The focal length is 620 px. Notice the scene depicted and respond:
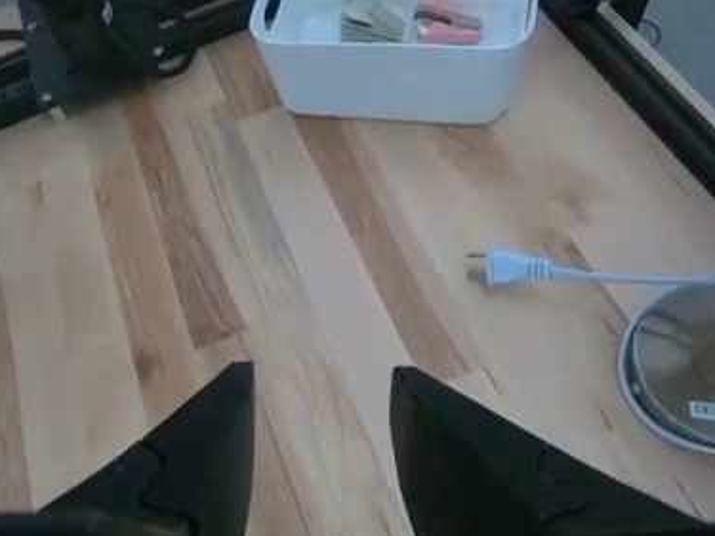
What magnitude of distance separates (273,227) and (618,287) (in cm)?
23.4

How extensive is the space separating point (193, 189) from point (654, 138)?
0.340 m

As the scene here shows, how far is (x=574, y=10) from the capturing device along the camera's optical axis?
0.517m

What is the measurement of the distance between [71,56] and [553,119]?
0.402 metres

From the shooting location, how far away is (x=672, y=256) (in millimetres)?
428

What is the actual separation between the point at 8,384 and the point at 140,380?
102 millimetres

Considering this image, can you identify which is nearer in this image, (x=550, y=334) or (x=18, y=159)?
(x=550, y=334)

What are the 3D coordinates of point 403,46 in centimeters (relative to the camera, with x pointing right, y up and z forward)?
(2.8, 14.7, 42.5)

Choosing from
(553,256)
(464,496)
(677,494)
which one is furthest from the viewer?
(553,256)

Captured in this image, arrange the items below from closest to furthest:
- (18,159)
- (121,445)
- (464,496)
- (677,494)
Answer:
(464,496)
(677,494)
(121,445)
(18,159)

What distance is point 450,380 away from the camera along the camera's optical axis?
397 mm

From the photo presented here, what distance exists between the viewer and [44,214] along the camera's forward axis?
1.595ft

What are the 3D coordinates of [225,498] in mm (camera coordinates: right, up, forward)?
(-16, -28, 73)

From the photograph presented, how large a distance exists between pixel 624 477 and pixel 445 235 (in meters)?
0.183

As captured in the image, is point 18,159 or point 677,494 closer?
point 677,494

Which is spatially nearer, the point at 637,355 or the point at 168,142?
the point at 637,355

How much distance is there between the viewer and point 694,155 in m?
0.453

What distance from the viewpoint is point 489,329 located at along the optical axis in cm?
41.2

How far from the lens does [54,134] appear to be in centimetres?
52.9

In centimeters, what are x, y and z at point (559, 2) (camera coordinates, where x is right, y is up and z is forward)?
(15.7, 21.0, 52.6)

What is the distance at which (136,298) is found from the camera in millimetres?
441

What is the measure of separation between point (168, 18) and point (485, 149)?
31.6 cm

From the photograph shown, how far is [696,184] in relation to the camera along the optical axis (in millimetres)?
454
